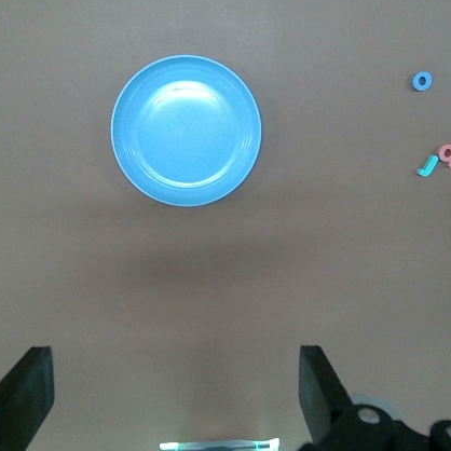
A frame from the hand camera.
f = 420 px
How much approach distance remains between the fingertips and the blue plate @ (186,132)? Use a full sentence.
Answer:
Counting only the direction the gripper points, the blue plate @ (186,132) is ahead of the jaw tips by 41.4 cm.
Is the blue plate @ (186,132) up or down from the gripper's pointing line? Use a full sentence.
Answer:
To aim directly at the blue plate @ (186,132), the end effector must shift, in its own frame, up.
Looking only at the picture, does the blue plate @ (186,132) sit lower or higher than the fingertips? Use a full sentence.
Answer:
The blue plate @ (186,132) is higher in the picture.
